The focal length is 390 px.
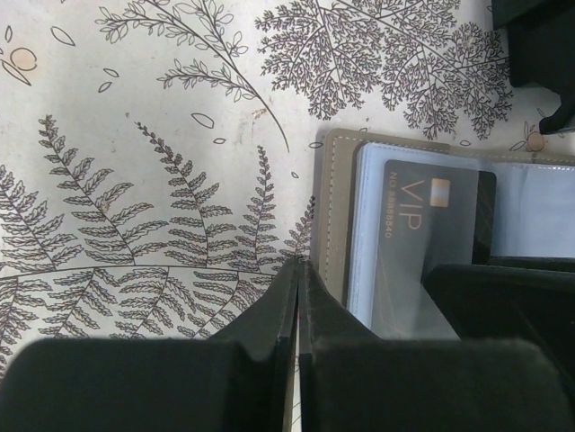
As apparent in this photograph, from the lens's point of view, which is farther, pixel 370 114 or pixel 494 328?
pixel 370 114

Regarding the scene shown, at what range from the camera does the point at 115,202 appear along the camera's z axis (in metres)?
0.136

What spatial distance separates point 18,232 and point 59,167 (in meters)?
0.025

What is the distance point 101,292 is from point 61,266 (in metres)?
0.015

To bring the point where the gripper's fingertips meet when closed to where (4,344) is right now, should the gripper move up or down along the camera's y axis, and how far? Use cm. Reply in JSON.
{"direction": "down", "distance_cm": 2.2}

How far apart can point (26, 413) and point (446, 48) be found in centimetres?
18.5

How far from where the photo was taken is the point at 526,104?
177mm

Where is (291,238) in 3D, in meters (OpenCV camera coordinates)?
(0.002, 0.009, 0.151)

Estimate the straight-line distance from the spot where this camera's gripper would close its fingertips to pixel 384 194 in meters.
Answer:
0.044

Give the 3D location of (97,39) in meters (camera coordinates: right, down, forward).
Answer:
(-0.064, -0.060, 0.133)

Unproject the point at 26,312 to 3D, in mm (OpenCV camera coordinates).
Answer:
(-86, 32, 130)

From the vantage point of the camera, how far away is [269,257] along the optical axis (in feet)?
0.491

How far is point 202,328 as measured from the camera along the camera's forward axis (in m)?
0.144

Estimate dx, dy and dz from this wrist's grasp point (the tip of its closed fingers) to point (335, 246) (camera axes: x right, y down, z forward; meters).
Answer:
(0.014, -0.009, 0.001)

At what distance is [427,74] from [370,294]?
9.7cm

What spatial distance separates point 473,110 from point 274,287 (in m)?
0.125

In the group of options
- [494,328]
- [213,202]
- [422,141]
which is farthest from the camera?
[422,141]

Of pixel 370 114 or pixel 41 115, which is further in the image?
pixel 370 114

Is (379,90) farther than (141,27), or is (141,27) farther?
(379,90)

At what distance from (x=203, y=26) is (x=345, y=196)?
81mm

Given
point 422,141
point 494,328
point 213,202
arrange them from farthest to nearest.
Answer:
point 422,141 > point 213,202 > point 494,328

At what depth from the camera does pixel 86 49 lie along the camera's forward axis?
13.2 centimetres

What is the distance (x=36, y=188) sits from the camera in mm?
130

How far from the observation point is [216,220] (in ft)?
0.473

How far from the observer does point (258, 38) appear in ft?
0.479

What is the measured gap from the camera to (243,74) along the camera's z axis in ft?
0.476

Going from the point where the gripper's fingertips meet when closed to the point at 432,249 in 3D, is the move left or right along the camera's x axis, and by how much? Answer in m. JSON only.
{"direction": "right", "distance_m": 0.054}
